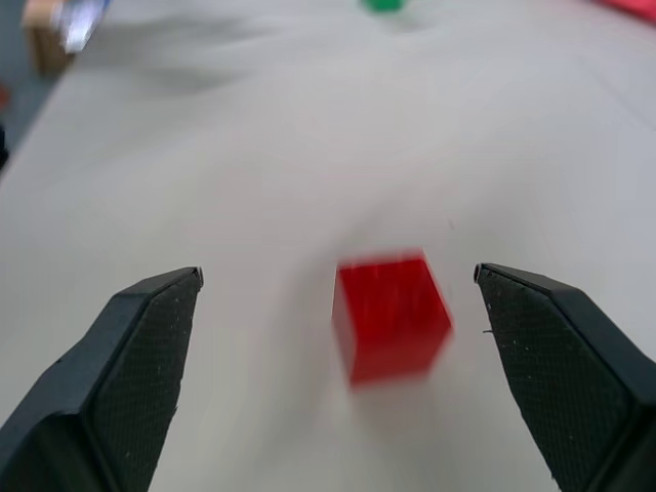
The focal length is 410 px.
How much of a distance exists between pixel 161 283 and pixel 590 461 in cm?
8.3

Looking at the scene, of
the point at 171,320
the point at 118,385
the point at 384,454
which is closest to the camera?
the point at 118,385

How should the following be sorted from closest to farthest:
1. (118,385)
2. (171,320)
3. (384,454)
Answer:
(118,385) → (171,320) → (384,454)

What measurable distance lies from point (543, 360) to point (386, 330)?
56mm

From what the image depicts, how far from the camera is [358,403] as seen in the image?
0.492ft

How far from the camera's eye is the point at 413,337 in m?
0.13

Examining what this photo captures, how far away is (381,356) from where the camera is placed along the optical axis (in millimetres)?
134

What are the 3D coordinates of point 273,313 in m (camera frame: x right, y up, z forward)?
(-0.020, -0.029, 0.171)

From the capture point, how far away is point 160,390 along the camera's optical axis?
75 mm

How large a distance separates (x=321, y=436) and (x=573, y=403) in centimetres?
9.6

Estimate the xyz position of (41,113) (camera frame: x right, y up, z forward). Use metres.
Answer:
(-0.184, 0.086, 0.263)

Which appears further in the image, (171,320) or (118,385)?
(171,320)

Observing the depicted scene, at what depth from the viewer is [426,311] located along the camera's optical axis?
0.13 meters

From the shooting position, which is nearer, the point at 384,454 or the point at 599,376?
the point at 599,376

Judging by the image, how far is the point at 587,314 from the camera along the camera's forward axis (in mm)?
70

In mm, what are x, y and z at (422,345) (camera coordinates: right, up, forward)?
(33, -33, 133)

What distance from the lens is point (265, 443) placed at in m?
0.14

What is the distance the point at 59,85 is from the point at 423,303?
29.6 cm

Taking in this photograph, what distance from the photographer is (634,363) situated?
0.200 ft

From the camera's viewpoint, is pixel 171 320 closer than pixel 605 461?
No

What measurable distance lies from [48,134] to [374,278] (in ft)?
0.76

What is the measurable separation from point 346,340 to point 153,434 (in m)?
0.08

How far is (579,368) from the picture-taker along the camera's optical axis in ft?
0.21
